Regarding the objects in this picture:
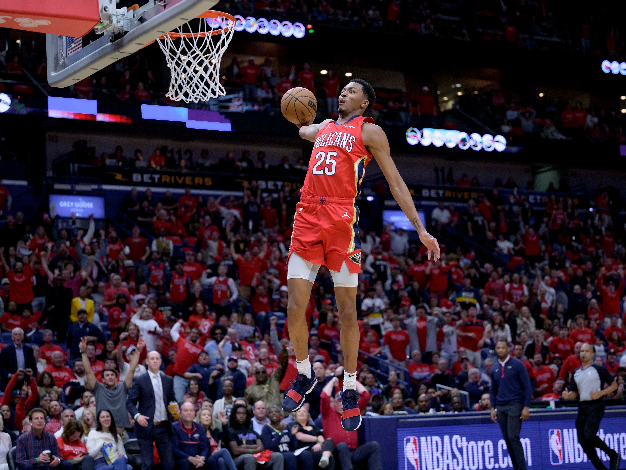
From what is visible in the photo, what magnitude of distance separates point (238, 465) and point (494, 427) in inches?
177

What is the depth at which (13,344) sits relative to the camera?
491 inches

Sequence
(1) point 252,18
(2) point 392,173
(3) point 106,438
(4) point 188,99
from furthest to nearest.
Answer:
(1) point 252,18 → (3) point 106,438 → (4) point 188,99 → (2) point 392,173

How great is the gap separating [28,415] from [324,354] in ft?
20.6

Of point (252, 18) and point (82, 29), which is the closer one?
point (82, 29)

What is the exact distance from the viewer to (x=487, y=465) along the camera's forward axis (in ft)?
42.4

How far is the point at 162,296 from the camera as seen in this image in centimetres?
1551

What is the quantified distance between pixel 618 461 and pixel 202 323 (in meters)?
7.51

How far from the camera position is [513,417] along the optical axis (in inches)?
479

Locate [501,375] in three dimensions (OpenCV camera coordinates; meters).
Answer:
(2.98, 2.21, 12.33)

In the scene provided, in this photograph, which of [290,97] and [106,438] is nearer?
[290,97]

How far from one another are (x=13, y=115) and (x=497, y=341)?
14.0 metres

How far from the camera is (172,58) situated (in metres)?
7.64

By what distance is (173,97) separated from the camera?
736 cm

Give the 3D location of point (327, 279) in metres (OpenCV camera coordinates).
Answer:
(0.36, 1.09, 18.89)

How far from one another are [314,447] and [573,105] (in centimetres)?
2503

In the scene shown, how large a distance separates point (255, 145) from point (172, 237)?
9485 millimetres

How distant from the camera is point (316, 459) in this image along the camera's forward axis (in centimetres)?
1159

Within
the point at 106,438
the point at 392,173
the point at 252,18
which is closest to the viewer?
the point at 392,173

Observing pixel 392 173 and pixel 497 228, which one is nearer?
pixel 392 173

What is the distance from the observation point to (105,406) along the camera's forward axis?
1141 cm

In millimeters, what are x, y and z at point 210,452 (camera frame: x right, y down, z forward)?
(-1488, 3155, 11287)

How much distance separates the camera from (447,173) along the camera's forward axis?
2985cm
